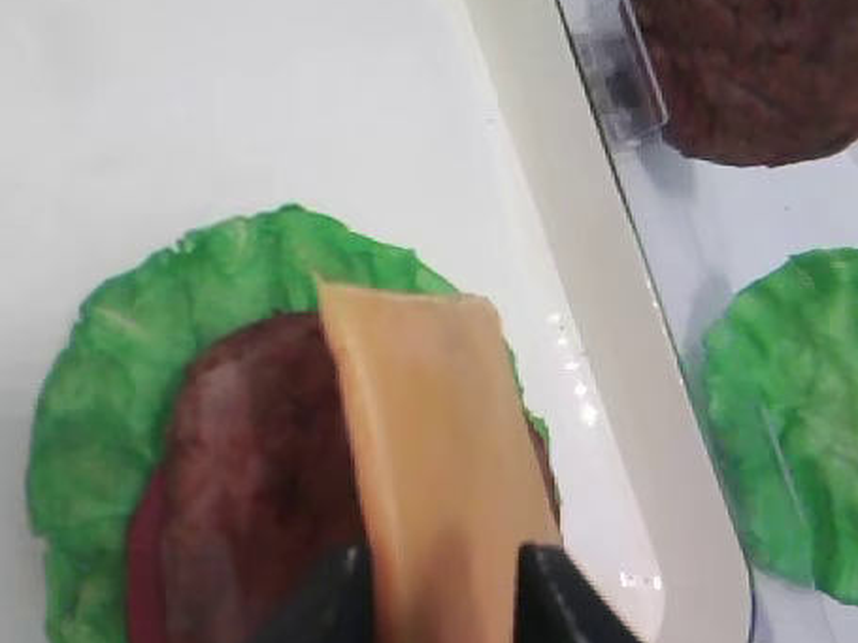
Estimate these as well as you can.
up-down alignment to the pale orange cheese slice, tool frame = up by 2 mm
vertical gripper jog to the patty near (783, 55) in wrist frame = up by 57 mm
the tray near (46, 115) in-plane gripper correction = left by 81 mm, up by 49 mm
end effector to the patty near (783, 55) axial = 174 mm
